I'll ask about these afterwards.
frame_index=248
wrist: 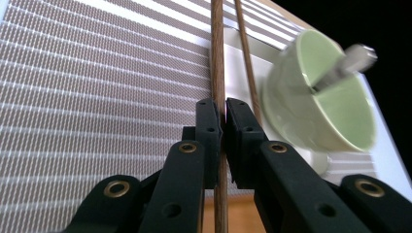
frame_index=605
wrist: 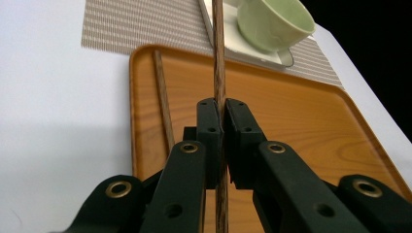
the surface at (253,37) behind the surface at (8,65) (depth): 15.8 cm
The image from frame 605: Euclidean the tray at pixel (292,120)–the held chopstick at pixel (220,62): 19.0 cm
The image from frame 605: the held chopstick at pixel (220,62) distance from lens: 11.2 cm
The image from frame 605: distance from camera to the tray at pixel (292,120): 26.9 cm
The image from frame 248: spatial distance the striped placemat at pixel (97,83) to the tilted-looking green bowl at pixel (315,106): 15.4 cm
